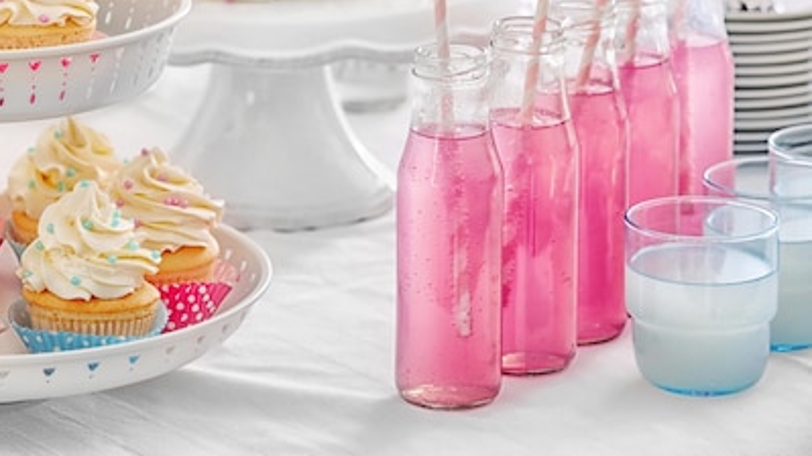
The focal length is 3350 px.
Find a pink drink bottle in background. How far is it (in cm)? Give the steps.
Position in the image: (450, 237)
Opposite edges: (446, 408), (454, 45)
Span in the image = √((454 − 446)² + (408 − 45)²) = 363 px
Physical span ≈ 17.6 cm
Distance = focal length × physical span ÷ span in the image = 3350 × 17.6 ÷ 363 = 162.4 cm
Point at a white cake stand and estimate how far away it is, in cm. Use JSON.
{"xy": [296, 98], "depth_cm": 197.4}
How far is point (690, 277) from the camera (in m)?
1.659
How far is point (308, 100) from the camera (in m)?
1.977
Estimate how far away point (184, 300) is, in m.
1.685
